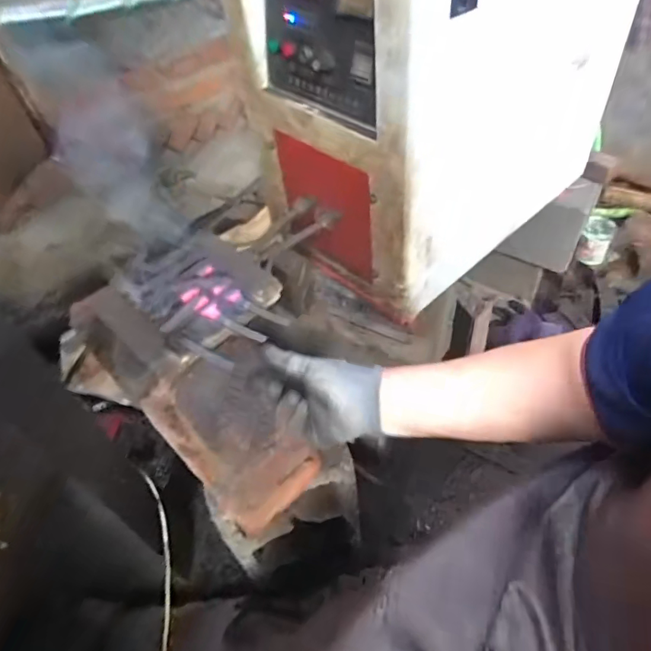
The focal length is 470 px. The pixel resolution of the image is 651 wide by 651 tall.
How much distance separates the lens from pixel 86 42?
108.5 cm

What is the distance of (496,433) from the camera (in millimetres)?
422

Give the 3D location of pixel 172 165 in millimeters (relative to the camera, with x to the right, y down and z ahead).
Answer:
(-438, -479, 1364)

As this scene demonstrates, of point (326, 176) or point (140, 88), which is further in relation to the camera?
point (140, 88)

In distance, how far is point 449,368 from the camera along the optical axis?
0.447m

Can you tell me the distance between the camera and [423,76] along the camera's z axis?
18.38 inches

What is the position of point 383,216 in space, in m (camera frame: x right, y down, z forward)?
(0.078, -0.146, 0.589)

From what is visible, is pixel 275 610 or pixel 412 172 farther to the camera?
pixel 275 610

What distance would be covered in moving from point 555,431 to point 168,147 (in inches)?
50.91

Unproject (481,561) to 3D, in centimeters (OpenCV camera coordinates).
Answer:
(13.3, 19.4, 40.0)

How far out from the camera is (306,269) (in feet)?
2.425

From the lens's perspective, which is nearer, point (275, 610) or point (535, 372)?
point (535, 372)

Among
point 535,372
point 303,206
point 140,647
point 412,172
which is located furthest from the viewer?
point 140,647

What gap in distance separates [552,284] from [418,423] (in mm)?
1019

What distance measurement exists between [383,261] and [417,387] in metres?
0.252

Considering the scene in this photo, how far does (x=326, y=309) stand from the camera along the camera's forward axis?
784 mm

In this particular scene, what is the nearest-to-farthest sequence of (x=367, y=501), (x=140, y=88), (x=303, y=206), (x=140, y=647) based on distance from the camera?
(x=303, y=206) < (x=140, y=647) < (x=367, y=501) < (x=140, y=88)

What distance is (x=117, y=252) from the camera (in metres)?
1.234

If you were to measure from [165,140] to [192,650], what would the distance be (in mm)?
1181

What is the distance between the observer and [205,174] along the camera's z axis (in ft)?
4.708

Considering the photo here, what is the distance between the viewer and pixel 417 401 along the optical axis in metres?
0.446

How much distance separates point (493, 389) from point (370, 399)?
0.118 meters

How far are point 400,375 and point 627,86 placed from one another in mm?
1411
